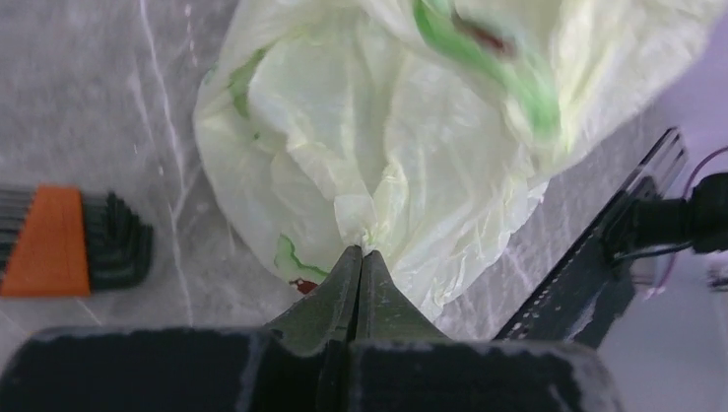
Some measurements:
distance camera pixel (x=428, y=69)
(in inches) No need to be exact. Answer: Around 7in.
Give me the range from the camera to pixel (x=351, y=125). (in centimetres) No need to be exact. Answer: I'd estimate 19cm.
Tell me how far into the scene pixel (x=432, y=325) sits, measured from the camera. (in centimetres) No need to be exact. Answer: That's 8cm.
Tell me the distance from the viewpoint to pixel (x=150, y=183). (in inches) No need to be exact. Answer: That's 9in.
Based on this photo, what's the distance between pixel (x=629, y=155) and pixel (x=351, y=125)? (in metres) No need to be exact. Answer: Looks like 0.57m.
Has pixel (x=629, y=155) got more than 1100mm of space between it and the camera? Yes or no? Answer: No
